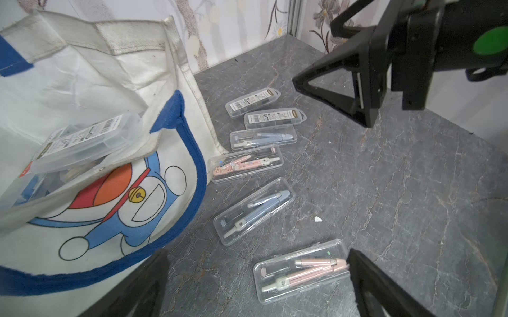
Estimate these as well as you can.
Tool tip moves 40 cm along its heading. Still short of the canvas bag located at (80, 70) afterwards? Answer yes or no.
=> no
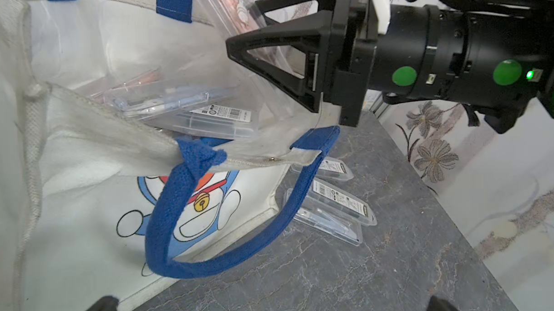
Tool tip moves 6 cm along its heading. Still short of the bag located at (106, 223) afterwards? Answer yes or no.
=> yes
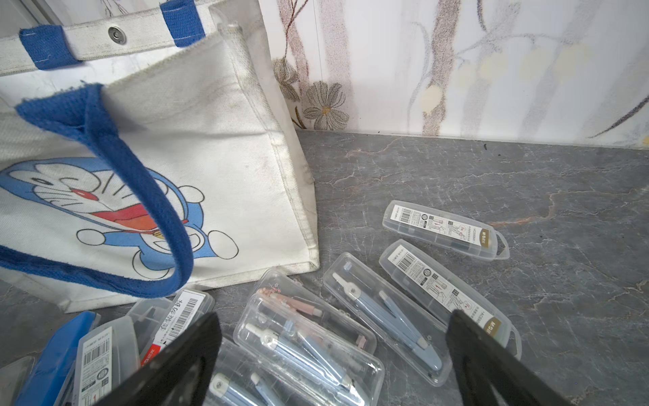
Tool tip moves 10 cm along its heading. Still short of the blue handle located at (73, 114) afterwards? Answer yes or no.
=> no
